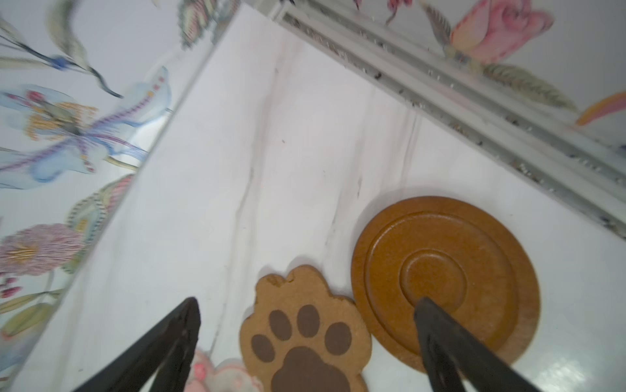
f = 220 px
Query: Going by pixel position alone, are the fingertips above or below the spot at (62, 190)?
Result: below
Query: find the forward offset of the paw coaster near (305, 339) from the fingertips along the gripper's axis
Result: about 46 mm
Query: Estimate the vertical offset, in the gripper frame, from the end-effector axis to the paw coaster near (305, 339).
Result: down: 100 mm
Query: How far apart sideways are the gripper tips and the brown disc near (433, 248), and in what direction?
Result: right: 92 mm
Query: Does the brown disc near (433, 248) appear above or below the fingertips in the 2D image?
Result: above
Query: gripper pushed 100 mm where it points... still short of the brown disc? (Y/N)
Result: N
